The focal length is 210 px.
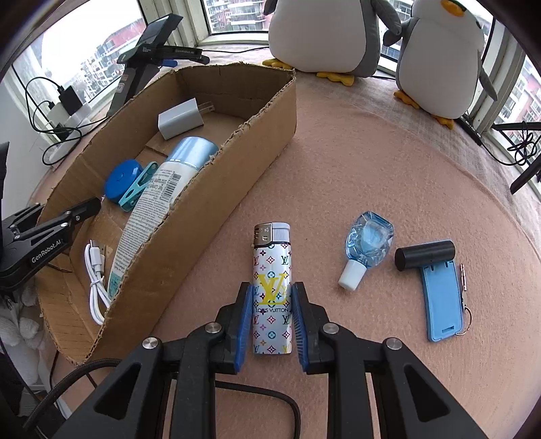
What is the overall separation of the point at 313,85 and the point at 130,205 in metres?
0.269

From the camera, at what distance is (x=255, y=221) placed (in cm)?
15.5

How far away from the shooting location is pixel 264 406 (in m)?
0.105

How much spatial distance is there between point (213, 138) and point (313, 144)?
3.82 inches

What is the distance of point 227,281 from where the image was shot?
14.0 centimetres

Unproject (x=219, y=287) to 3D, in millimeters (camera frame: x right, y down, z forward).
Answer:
(-36, 37, 138)

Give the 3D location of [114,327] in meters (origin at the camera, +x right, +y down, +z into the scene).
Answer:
(-0.081, 0.048, 0.077)

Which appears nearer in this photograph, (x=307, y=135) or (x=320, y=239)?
(x=320, y=239)

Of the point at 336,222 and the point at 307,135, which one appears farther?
the point at 307,135

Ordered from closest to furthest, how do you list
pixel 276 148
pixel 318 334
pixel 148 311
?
pixel 318 334
pixel 148 311
pixel 276 148

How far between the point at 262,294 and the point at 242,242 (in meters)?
0.048

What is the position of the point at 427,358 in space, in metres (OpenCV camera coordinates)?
(0.117, 0.093, 0.103)

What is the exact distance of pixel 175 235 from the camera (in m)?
0.099

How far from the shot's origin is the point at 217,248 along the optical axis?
149 millimetres

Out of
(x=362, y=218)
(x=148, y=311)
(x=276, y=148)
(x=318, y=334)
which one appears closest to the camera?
(x=318, y=334)

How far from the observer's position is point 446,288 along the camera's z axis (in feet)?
0.380

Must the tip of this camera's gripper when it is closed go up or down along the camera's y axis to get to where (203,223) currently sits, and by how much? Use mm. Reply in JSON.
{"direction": "up", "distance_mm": 43}

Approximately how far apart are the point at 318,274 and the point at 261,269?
0.138 feet

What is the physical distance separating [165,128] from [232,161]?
5.14 inches

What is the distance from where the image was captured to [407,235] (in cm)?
14.1

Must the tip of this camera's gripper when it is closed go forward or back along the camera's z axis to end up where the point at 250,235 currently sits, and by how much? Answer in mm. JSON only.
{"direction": "forward", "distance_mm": 22}

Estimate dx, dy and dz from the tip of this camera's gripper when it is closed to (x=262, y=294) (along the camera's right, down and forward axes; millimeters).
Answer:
(-6, -3, -16)

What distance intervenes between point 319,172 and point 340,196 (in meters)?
0.028

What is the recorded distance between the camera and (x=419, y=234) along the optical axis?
14.0 centimetres

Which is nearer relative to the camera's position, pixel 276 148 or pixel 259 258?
pixel 259 258

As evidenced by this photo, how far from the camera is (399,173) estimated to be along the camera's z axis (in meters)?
0.163

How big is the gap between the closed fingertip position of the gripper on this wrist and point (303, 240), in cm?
4.3
